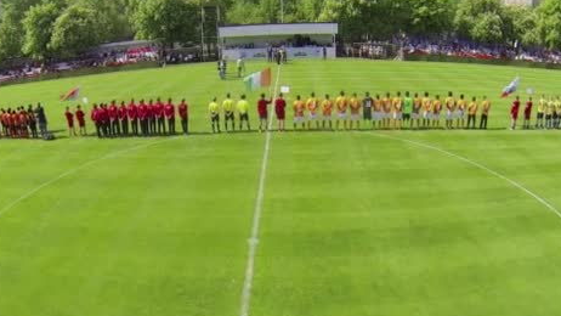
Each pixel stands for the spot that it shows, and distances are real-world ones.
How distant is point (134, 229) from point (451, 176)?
1204 centimetres

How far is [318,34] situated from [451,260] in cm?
4733

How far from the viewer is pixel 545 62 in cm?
5893

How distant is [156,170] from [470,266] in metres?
12.6

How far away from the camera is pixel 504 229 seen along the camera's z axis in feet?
52.7

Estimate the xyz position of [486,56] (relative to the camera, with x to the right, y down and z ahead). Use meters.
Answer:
(24.07, -11.86, 58.38)

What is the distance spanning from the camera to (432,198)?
17857 mm

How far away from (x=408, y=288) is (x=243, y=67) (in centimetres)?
3415

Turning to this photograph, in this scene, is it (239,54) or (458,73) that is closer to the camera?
(458,73)

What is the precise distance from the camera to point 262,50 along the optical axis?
5554cm

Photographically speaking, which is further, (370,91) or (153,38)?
(153,38)

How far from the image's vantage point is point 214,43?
73.1 metres

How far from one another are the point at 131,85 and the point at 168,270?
30668 millimetres

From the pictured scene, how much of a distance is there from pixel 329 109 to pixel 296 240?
443 inches

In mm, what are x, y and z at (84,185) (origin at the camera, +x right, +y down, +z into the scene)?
(-7612, 1058, 19827)

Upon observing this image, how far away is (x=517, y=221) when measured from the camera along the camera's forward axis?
16538 mm

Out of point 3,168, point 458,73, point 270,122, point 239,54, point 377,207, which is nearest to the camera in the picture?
point 377,207

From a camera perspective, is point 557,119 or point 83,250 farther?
point 557,119

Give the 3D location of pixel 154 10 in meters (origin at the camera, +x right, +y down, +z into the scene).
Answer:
(-16.77, -19.73, 67.74)

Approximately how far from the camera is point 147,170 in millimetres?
20769

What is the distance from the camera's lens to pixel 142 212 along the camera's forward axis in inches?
680

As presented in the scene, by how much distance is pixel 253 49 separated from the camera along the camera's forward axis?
55.9 metres

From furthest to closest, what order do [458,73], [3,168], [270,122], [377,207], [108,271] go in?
1. [458,73]
2. [270,122]
3. [3,168]
4. [377,207]
5. [108,271]
